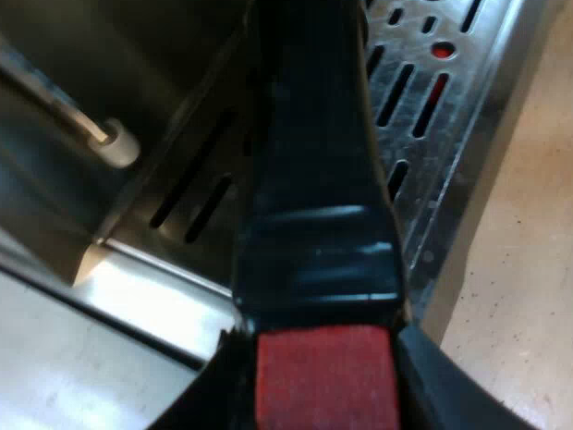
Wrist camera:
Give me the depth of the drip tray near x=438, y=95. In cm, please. roughly 23.9 cm
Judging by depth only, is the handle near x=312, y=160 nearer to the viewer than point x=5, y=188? yes
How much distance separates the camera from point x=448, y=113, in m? roughly 0.233 m
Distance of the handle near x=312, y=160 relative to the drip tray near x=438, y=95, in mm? roughly 160 mm
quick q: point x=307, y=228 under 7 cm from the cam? no
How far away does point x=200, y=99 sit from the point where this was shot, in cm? roughly 25.0 cm
